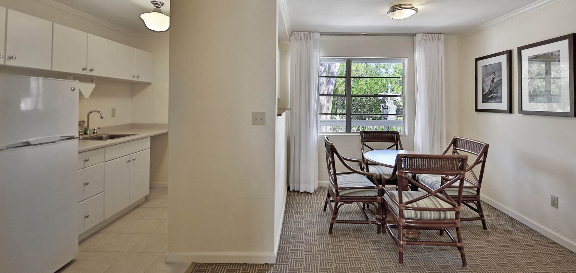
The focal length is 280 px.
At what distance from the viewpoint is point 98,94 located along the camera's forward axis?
137 inches

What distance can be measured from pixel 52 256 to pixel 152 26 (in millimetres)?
2061

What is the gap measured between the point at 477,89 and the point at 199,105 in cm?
364

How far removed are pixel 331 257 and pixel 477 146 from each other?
190 cm

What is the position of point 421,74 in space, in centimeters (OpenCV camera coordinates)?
(195, -91, 405)

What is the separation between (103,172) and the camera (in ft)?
9.02

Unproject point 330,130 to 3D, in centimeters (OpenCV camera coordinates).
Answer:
(67, -9, 439)

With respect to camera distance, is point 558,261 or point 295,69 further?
point 295,69

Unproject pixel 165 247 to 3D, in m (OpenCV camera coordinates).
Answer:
(-1.07, 0.97, 2.44)

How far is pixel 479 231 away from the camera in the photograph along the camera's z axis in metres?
2.78

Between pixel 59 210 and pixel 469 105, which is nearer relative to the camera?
pixel 59 210

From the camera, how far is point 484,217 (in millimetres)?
3090

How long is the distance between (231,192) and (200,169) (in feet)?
0.97

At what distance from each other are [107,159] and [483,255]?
356cm

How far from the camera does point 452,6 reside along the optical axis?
2.99 meters

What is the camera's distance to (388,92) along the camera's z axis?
14.3 feet

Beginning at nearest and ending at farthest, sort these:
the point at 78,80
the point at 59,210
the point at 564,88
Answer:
the point at 59,210 → the point at 564,88 → the point at 78,80

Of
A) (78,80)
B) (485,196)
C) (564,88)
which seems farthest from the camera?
(485,196)

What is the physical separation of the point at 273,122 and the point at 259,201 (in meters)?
0.63

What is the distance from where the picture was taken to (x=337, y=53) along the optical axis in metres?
4.22

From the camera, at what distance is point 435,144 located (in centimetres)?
406

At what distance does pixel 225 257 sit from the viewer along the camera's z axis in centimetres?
218

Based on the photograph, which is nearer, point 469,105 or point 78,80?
point 78,80
